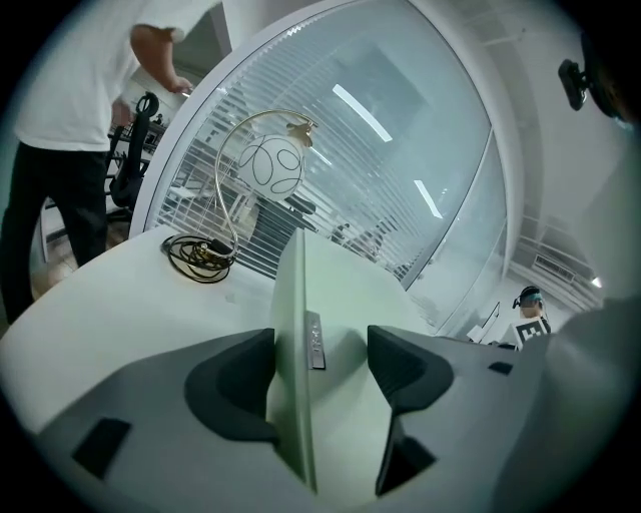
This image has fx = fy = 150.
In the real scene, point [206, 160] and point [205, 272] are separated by 28.3 cm, point to point.
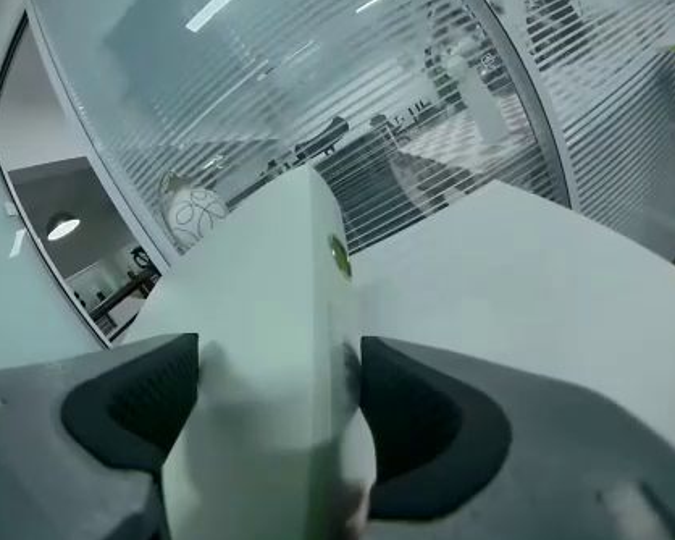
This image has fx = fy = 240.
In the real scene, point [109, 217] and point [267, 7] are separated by 295.5 cm, point to point.
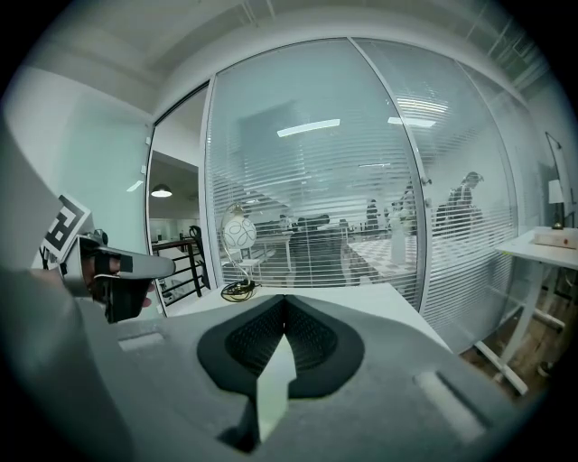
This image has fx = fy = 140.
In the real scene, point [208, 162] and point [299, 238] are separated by 65.3 cm, point to point.
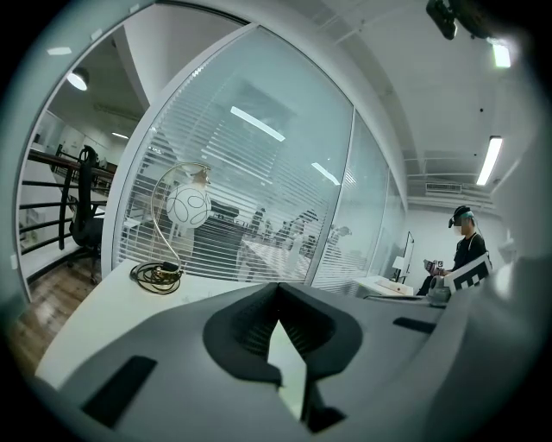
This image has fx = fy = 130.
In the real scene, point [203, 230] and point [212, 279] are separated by 19.6 cm, point to point.
